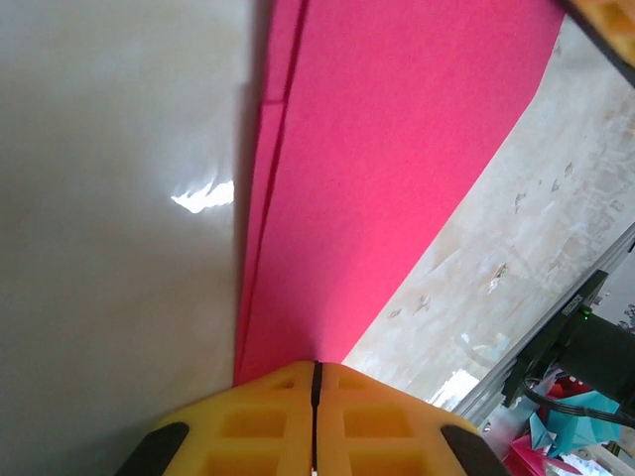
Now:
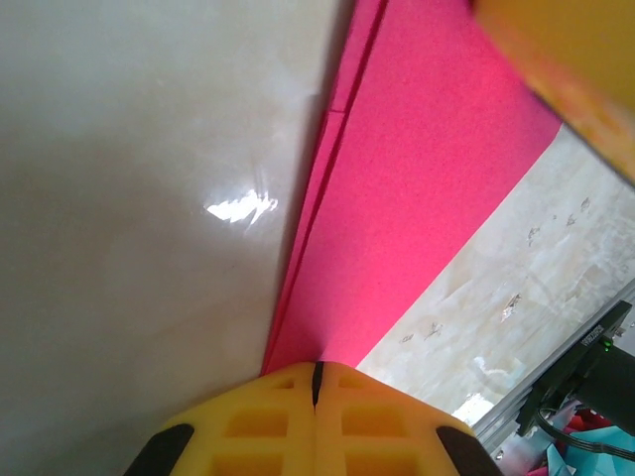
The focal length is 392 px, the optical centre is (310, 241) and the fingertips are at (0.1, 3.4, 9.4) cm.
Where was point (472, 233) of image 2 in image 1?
[455, 206]
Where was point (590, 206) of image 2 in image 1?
[573, 172]
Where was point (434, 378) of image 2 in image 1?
[423, 354]
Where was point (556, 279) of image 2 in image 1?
[539, 249]
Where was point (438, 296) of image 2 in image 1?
[425, 268]
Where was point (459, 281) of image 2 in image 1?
[447, 252]
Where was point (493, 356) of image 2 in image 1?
[480, 329]
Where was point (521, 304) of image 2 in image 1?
[507, 275]
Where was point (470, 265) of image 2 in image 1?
[457, 235]
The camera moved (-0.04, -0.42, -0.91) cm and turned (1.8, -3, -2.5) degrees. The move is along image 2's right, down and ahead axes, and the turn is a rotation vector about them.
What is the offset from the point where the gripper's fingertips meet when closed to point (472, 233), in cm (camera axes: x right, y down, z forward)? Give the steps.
Same point in image 1: (455, 206)
Lens distortion: small
With the camera's turn undone = (455, 206) rotated by (-1.8, 3, 2.5) degrees = (480, 225)
Shift in x = 480 - 472 = 8 px, too small to triangulate
Depth ≈ 11.4 cm
Right of the camera = (x - centre x) * depth / focal length = (472 - 310) * 11.4 / 392 = 4.7 cm
Down from the camera = (y - centre y) * depth / focal length = (233 - 241) * 11.4 / 392 = -0.2 cm
From the fingertips = (right, down, depth) - fingertips = (4.7, -0.2, 11.4) - (0.1, 3.4, 9.4) = (4.6, -3.6, 2.0) cm
Between the fingers? no
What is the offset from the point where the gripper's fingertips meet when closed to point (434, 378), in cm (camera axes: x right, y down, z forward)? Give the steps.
Same point in image 1: (423, 354)
Lens distortion: small
With the camera's turn undone = (423, 354) rotated by (-1.8, 3, 2.5) degrees = (441, 375)
Shift in x = 441 - 434 = 7 px, too small to triangulate
Depth ≈ 15.1 cm
Right of the camera = (x - centre x) * depth / focal length = (434 - 310) * 15.1 / 392 = 4.8 cm
Down from the camera = (y - centre y) * depth / focal length = (378 - 241) * 15.1 / 392 = 5.3 cm
From the fingertips = (right, down, depth) - fingertips = (4.8, 5.3, 15.1) - (0.1, 3.4, 9.4) = (4.7, 1.9, 5.7) cm
Between the fingers? no
